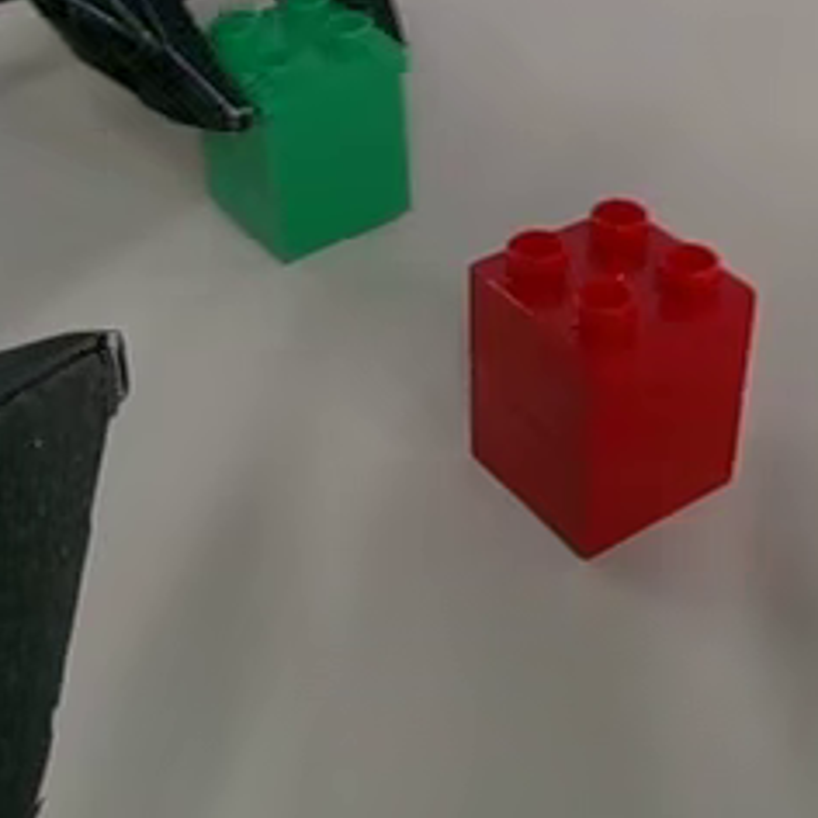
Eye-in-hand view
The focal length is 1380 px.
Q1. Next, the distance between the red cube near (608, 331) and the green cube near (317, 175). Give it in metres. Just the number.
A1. 0.099

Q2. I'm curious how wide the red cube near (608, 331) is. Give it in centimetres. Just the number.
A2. 4.4

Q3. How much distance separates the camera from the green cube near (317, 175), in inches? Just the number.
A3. 10.9

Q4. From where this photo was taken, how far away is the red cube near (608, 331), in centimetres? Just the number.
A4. 20.1

